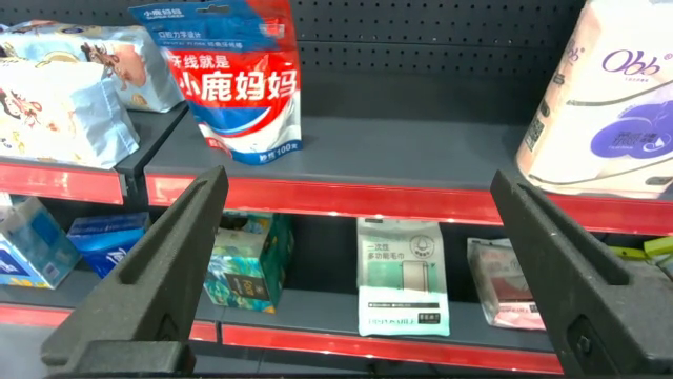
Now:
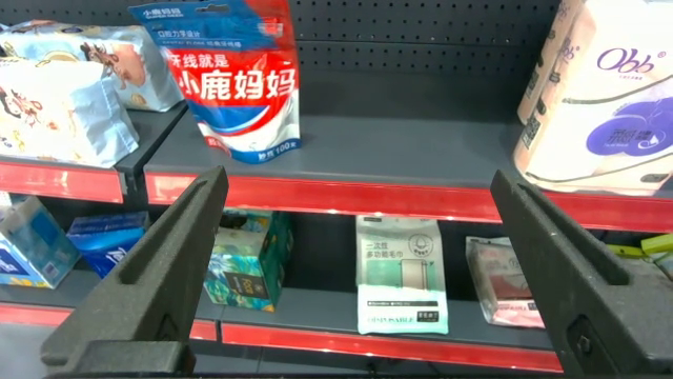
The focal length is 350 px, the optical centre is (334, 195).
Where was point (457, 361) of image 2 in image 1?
[459, 363]
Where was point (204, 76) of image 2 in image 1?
[205, 77]
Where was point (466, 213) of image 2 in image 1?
[467, 215]
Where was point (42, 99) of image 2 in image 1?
[42, 100]
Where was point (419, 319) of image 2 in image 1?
[420, 321]
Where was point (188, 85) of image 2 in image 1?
[189, 86]
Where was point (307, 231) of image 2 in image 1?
[308, 232]
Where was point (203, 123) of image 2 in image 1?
[204, 124]
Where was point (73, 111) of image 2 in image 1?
[73, 112]
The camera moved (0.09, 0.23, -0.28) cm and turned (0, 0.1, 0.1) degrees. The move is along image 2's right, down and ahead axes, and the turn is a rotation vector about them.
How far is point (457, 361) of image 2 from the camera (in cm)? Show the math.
In image 1: (459, 363)
Lens distortion: small
Corrected for the turn = (459, 363) rotated by (0, -0.1, -0.1) degrees = (459, 363)
Shift in x = 459 - 457 = 2 px, too small to triangulate
Depth ≈ 66.6 cm
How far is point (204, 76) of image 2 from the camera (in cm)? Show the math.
In image 1: (205, 77)
Lens distortion: small
Corrected for the turn = (205, 77) rotated by (0, -0.1, -0.1) degrees = (204, 77)
Shift in y = 77 - 76 = 1 px, too small to triangulate
Depth ≈ 36.7 cm
